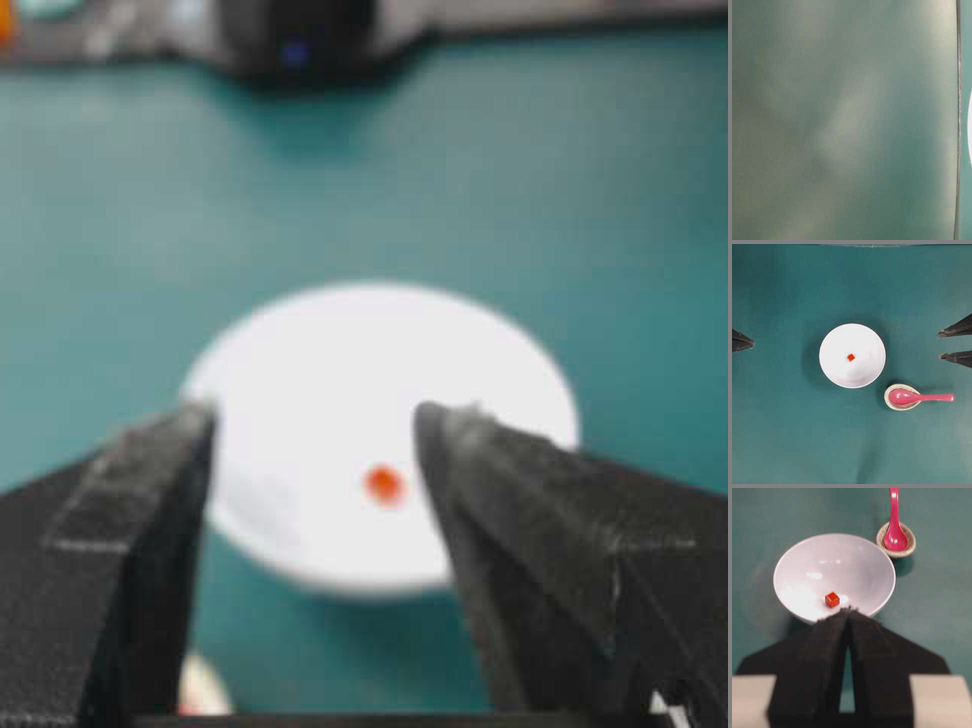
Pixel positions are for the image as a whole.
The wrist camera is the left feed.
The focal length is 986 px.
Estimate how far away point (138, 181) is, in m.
0.634
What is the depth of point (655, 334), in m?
0.498
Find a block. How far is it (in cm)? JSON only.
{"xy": [384, 483], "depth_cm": 41.7}
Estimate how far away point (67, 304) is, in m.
0.554
